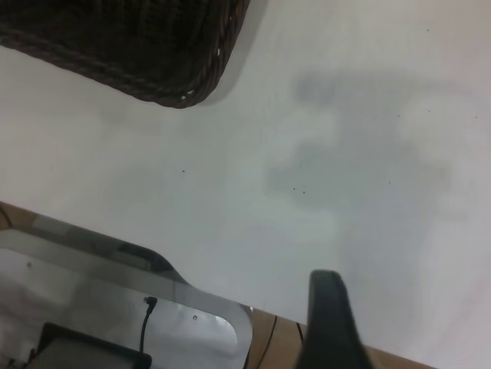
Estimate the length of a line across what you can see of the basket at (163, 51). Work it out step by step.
Actual size: about 15.0 cm
Edge pixels: (28, 54), (230, 54)
Size in the image = 230 - 28 = 202 px
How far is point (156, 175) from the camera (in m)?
0.452
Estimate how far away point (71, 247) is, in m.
0.838
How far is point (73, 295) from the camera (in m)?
0.810
